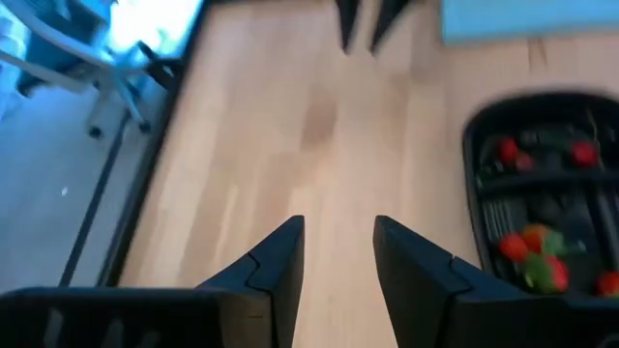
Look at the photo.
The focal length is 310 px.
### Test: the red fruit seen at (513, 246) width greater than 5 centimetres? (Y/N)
N

